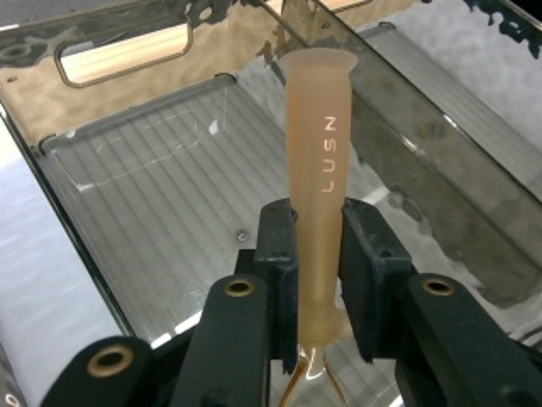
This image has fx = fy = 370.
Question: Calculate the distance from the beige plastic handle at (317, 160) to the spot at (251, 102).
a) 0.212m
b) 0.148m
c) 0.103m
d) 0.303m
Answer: a

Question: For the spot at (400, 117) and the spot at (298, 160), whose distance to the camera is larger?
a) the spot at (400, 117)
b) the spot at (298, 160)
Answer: a

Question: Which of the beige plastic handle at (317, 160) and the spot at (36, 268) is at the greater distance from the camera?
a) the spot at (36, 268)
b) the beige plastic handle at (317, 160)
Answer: a

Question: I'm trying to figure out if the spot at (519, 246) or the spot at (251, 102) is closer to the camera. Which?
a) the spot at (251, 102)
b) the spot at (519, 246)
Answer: b

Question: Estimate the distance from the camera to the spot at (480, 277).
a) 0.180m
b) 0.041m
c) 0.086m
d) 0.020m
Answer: a

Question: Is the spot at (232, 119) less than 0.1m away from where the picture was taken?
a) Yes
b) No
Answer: b

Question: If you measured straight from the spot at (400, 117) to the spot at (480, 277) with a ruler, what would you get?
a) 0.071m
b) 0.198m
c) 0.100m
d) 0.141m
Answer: c

